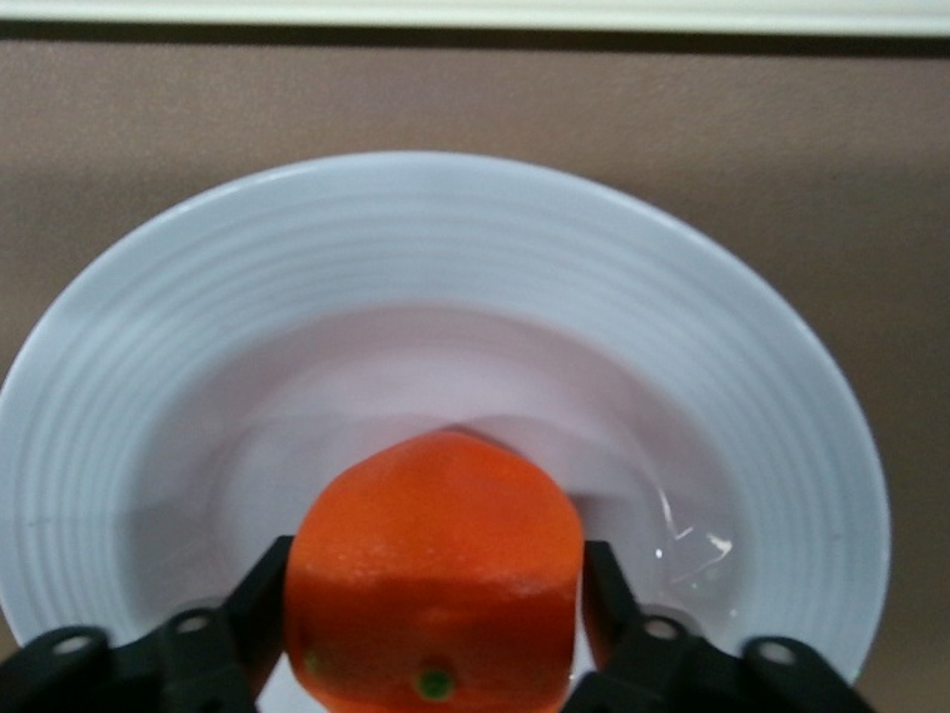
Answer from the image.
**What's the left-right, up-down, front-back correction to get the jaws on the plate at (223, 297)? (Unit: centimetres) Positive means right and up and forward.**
[-4.2, 7.9, -3.9]

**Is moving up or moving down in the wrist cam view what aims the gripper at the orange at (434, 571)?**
up

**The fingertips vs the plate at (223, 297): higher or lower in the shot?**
lower

